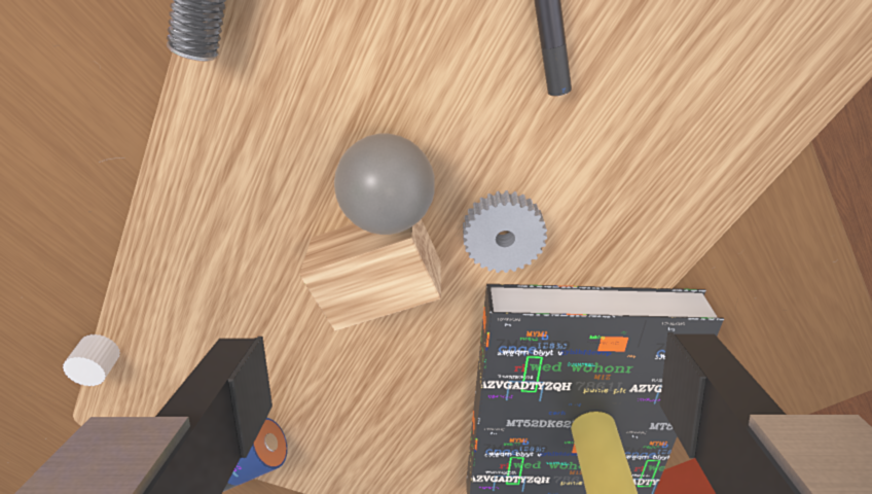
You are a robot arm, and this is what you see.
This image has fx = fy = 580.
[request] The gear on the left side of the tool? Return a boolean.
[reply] false
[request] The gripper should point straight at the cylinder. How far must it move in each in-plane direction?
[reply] right: 7.8 centimeters, down: 12.9 centimeters
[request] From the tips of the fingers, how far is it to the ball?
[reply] 10.8 centimeters
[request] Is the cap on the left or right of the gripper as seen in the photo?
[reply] left
